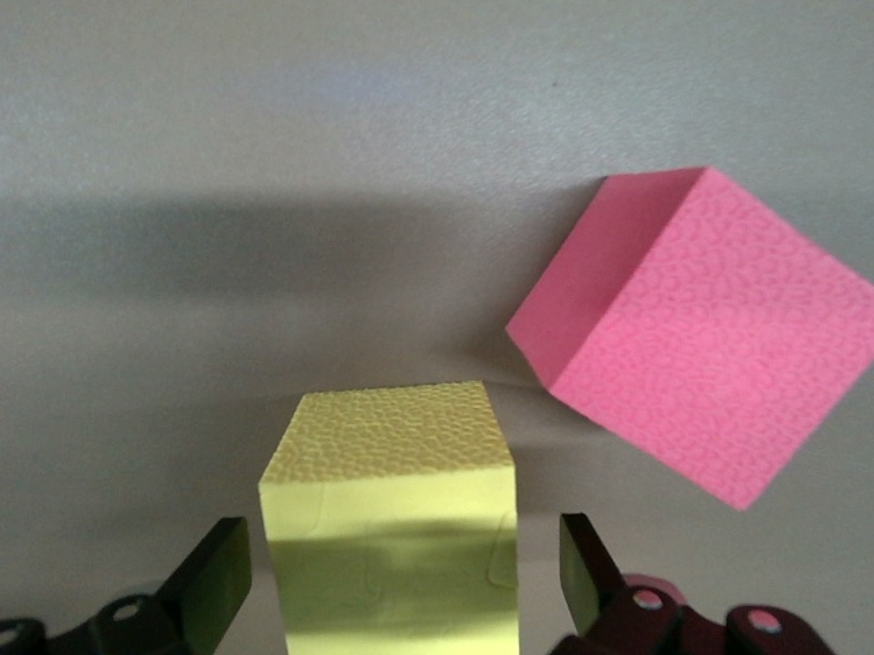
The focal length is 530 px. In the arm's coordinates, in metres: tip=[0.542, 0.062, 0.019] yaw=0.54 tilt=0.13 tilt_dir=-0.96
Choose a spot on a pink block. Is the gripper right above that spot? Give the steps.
Pink block: pixel (697, 335)
Going straight down, the gripper lands at: (405, 521)
Error right in the picture ≈ 0.067 m
Error up in the picture ≈ 0.068 m
Picture right, in the arm's axes = (cos(yaw), sin(yaw)) = (cos(0.54), sin(0.54)) = (0.858, 0.514)
Picture up, in the arm's axes = (-sin(yaw), cos(yaw)) = (-0.514, 0.858)
Move = error right × picture right + error up × picture up = 0.067 × (0.858, 0.514) + 0.068 × (-0.514, 0.858) = (0.023, 0.093) m
Goal = tip + move = (0.542, 0.062) + (0.023, 0.093) = (0.565, 0.155) m
Distance to move = √(0.023² + 0.093²) = 0.096 m
Lined up (within 0.02 m)? 0.096 ≥ 0.02, so no
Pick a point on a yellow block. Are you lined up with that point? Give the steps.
Yellow block: pixel (389, 527)
Going straight down, the gripper lands at: (405, 521)
Error right in the picture ≈ -0.002 m
Error up in the picture ≈ 0.022 m
Picture right, in the arm's axes = (cos(yaw), sin(yaw)) = (cos(0.54), sin(0.54)) = (0.858, 0.514)
Picture up, in the arm's axes = (-sin(yaw), cos(yaw)) = (-0.514, 0.858)
Move = error right × picture right + error up × picture up = -0.002 × (0.858, 0.514) + 0.022 × (-0.514, 0.858) = (-0.013, 0.018) m
Goal = tip + move = (0.542, 0.062) + (-0.013, 0.018) = (0.529, 0.080) m
Distance to move = √((-0.013)² + 0.018²) = 0.022 m
Lined up (within 0.02 m)? 0.022 ≥ 0.02, so no
